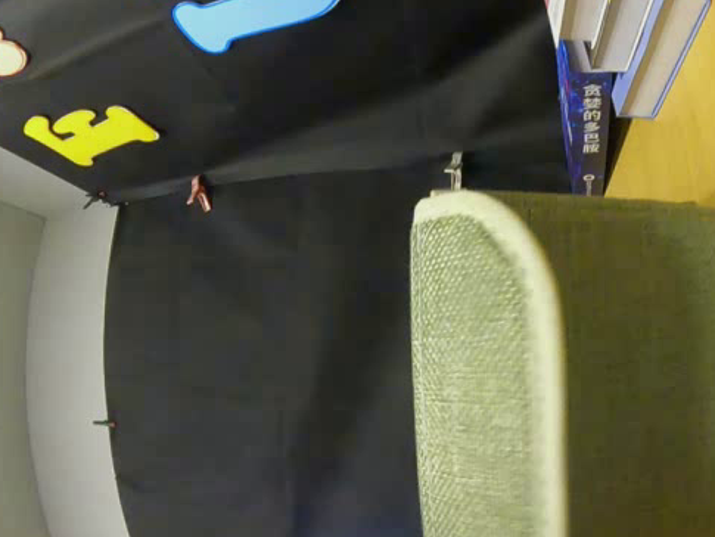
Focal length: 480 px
[request] How far off is pixel (490,273) from the storage box lid at (491,440), in centimetres? Don't use digits.
[reply] five centimetres
[request] Depth reading at pixel (221,275), in centimetres? Don't use digits.
[reply] one hundred twenty-four centimetres
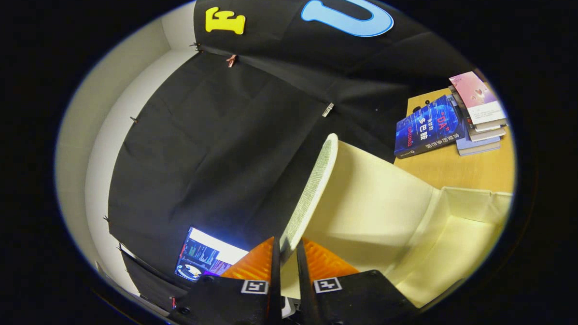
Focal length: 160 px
[request] How far off is pixel (246,193) from pixel (219,67), in centimetres? Don't use digits.
[reply] ninety-one centimetres
[request] Depth reading at pixel (246,193), in centimetres? Don't use digits.
[reply] seventy-two centimetres
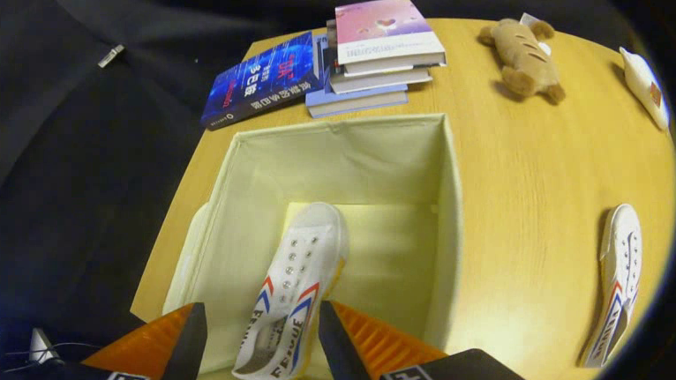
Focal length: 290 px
[request] How far off is pixel (145,218) from pixel (302,15), in centimetres? Don't use digits.
[reply] eighty-two centimetres
[request] Depth reading at the storage box at (255,158), in centimetres? Don't use digits.
[reply] twenty-seven centimetres
